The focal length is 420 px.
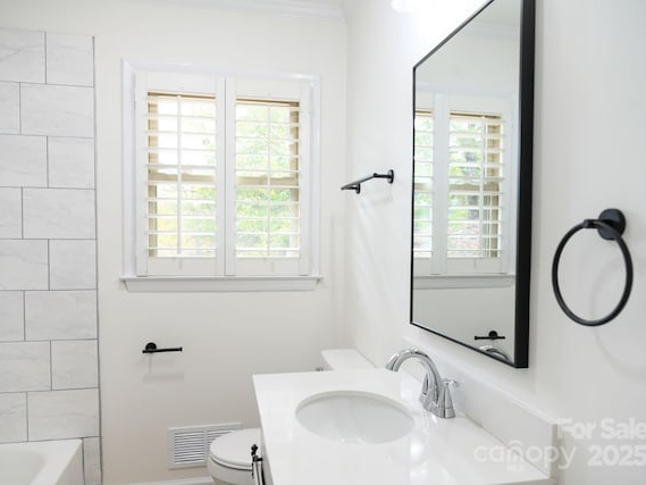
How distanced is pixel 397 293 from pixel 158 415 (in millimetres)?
1435

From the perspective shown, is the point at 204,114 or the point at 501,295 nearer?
the point at 501,295

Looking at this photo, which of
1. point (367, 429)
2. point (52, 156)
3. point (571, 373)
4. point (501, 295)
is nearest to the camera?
point (571, 373)

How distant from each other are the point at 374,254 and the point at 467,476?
111 centimetres

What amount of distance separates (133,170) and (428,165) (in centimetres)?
150

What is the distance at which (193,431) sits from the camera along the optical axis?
218cm

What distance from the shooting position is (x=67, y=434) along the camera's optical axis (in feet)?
6.79

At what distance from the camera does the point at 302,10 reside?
225cm

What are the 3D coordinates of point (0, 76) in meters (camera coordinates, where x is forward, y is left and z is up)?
(1.96, 1.55, 0.79)

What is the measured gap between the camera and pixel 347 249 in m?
2.29

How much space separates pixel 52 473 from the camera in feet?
5.94

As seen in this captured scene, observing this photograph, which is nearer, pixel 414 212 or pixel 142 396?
pixel 414 212

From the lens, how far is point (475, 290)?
1165 millimetres

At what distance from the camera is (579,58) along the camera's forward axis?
0.83 meters

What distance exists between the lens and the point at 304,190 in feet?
7.54

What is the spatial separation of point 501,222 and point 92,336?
1.98 metres

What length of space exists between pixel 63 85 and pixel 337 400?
196 centimetres

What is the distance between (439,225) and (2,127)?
2.07 metres

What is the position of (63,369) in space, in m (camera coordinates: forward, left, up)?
(2.05, 1.30, -0.64)

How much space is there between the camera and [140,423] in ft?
6.99

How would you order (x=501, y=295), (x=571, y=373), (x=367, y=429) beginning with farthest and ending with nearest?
(x=367, y=429) → (x=501, y=295) → (x=571, y=373)

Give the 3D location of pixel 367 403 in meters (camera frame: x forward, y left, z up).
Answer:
(1.30, -0.14, -0.50)
